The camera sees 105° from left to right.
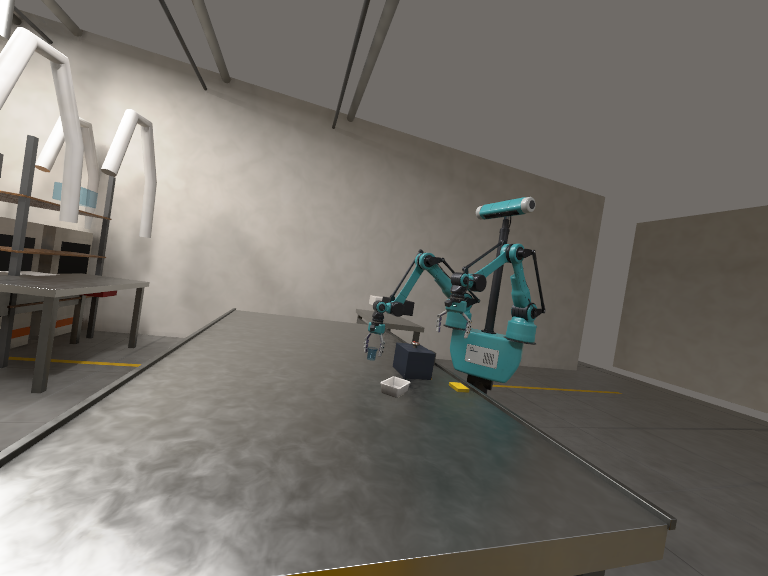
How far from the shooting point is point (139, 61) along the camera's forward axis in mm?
4132

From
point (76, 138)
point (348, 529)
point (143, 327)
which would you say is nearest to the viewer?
point (348, 529)

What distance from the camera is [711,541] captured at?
1.862 metres

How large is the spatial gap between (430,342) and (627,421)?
2997 millimetres

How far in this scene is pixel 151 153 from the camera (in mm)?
3580

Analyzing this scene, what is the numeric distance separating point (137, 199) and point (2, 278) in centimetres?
216.9

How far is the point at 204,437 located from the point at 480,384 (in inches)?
57.22

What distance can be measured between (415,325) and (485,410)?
2.456 metres

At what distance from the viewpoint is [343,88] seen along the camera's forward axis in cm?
382.9

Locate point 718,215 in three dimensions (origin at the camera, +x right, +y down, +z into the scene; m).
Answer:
(7.409, -1.606, 6.557)

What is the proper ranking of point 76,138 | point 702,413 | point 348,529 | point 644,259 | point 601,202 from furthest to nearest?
point 644,259
point 601,202
point 702,413
point 76,138
point 348,529

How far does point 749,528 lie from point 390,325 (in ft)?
10.056

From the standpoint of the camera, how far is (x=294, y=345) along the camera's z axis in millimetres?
1675

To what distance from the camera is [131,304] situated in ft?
14.016

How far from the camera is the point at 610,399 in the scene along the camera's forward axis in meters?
4.783

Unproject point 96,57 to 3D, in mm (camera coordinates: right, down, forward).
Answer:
(-3881, -3111, 3996)

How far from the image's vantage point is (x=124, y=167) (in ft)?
13.630

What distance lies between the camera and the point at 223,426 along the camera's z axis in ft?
2.482

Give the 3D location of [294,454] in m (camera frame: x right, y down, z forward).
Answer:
(-0.208, 0.387, 0.687)

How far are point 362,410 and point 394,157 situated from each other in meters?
5.078

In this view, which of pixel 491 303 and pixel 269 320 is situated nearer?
pixel 491 303

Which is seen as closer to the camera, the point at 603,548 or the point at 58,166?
the point at 603,548

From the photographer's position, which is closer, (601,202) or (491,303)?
(491,303)
